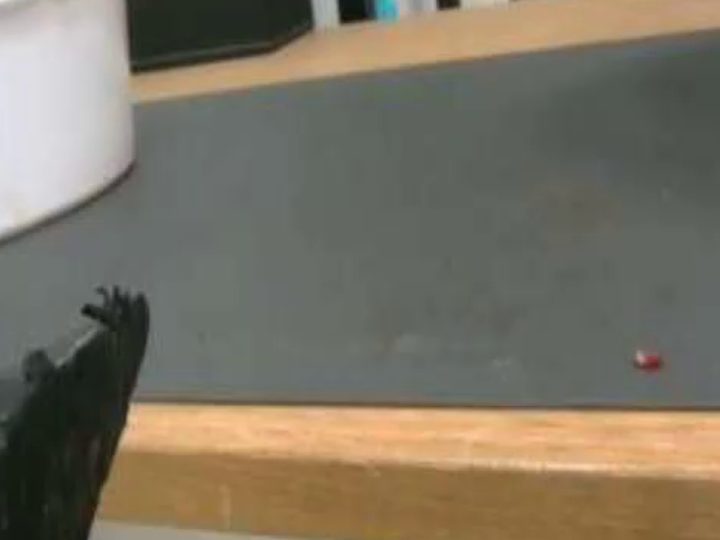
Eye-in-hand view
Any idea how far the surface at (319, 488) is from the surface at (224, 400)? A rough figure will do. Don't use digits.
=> Five centimetres.
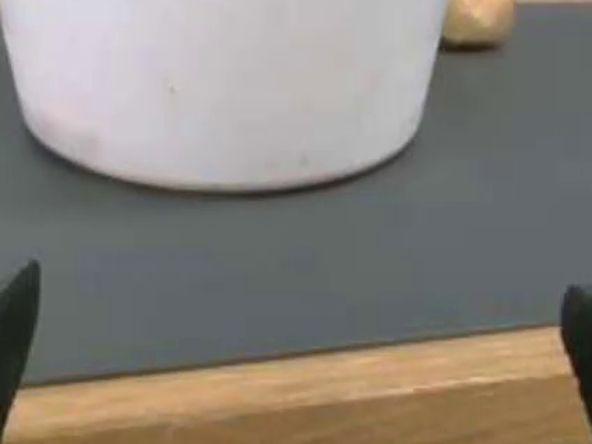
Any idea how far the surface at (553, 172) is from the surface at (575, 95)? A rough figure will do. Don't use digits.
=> Twelve centimetres.
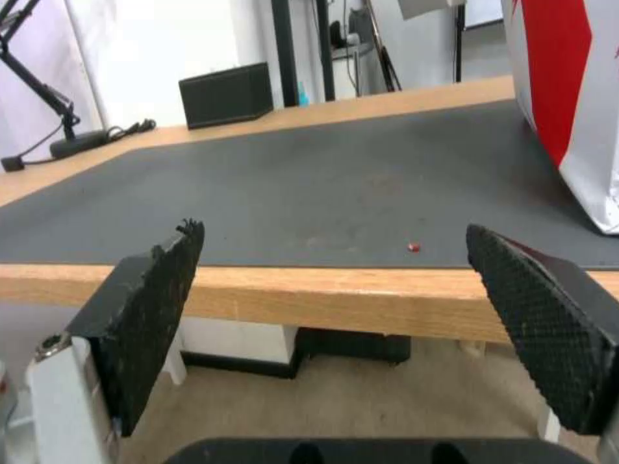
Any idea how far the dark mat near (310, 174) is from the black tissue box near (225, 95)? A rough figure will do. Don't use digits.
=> Fifty centimetres.
